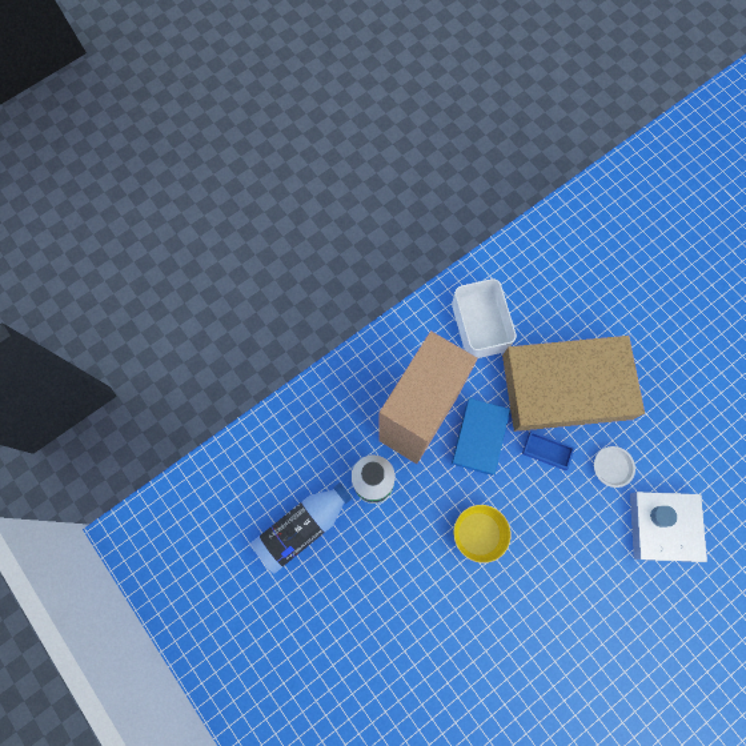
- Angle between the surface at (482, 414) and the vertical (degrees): 90
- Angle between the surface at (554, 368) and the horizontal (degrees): 0
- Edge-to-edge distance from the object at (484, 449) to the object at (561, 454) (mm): 34
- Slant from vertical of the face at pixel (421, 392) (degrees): 90
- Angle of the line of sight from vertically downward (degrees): 15
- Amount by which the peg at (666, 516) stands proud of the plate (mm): 20
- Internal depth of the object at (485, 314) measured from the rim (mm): 47
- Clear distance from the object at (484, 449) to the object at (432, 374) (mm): 16
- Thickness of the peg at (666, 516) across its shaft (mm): 30
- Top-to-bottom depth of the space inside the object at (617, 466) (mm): 8
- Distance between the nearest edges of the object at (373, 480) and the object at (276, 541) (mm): 9
